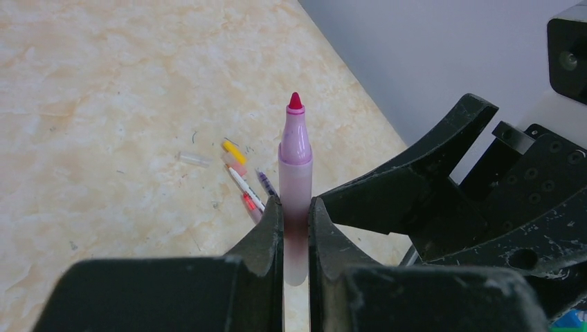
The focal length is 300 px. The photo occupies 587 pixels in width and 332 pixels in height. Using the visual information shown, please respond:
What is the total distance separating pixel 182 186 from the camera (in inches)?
15.03

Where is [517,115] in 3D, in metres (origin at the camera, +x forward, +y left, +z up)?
(0.579, -0.429, 0.098)

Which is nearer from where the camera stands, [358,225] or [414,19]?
[358,225]

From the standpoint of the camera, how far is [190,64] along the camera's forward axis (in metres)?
0.462

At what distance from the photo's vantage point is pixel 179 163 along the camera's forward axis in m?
0.391

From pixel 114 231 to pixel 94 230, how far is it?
0.061 ft

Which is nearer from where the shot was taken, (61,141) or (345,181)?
(61,141)

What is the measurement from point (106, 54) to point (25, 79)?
0.310 ft

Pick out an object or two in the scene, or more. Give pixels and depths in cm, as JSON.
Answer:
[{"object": "uncapped pink pen", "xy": [295, 158], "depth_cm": 11.8}]

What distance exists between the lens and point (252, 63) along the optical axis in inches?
20.95

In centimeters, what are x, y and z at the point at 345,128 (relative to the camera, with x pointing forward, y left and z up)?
(59.3, -9.2, 7.5)

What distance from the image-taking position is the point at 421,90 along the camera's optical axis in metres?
0.675

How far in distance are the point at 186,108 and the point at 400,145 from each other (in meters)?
0.459

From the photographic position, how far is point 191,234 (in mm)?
364

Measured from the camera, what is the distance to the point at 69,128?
0.340 metres

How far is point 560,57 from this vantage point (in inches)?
5.46

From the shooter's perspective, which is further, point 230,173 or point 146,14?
point 146,14

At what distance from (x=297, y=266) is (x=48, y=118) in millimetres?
350
